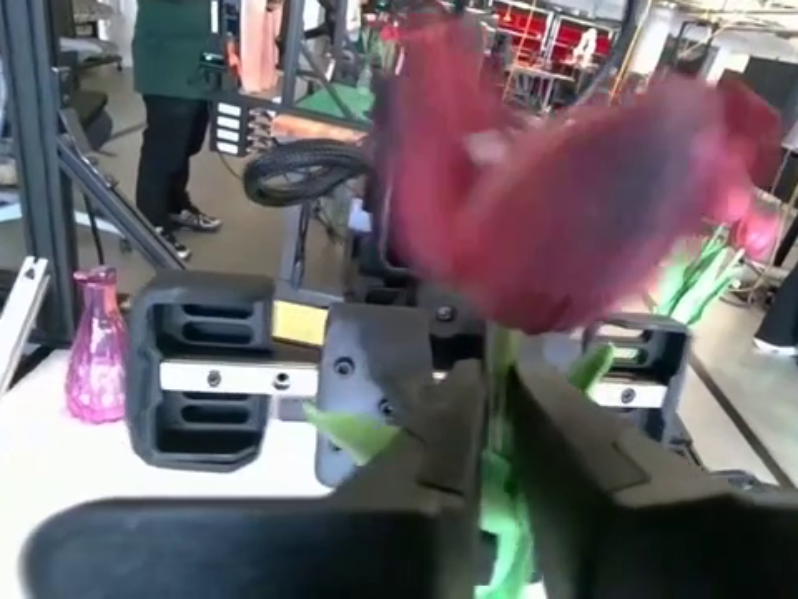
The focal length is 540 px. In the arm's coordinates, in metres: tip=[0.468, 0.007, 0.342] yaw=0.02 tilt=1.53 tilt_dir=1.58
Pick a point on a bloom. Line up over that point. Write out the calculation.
Bloom: at (571, 183)
Spot straight below the gripper: (485, 386)
Error right in the picture: about 0.002 m
Error up in the picture: about -0.007 m, ignoring height (the point only appears above the landing spot because of the viewpoint)
Picture right, in the arm's axes = (cos(yaw), sin(yaw)) = (cos(0.02), sin(0.02)) = (1.000, 0.020)
Picture up, in the arm's axes = (-sin(yaw), cos(yaw)) = (-0.020, 1.000)
Move = error right * picture right + error up * picture up = 0.002 * (1.000, 0.020) + (-0.007) * (-0.020, 1.000) = (0.002, -0.007) m
New position = tip + move = (0.468, 0.007) + (0.002, -0.007) = (0.470, 0.000) m
Length of the move = sqrt(0.002^2 + (-0.007)^2) = 0.007 m
Lined up already (within 0.02 m)? 0.007 < 0.02, so yes
